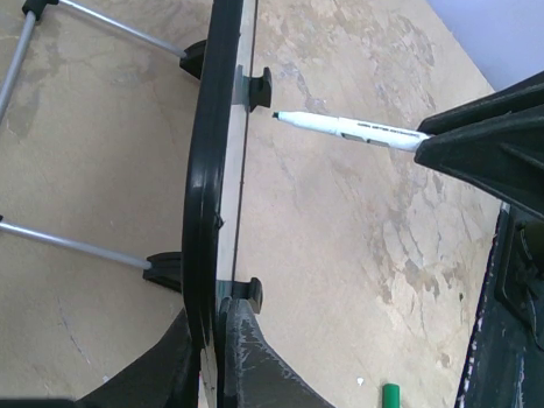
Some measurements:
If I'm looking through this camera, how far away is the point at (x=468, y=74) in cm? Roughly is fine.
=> The point at (x=468, y=74) sits about 68 centimetres away.
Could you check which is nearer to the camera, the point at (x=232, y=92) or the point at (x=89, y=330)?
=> The point at (x=232, y=92), I think.
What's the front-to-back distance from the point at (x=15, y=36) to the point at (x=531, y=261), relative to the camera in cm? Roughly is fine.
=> That's about 26 centimetres.
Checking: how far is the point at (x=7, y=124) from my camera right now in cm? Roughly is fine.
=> Approximately 26 centimetres.
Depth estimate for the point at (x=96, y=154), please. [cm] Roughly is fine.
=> It's about 29 centimetres away.
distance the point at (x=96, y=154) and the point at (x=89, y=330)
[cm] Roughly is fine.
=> They're about 10 centimetres apart.
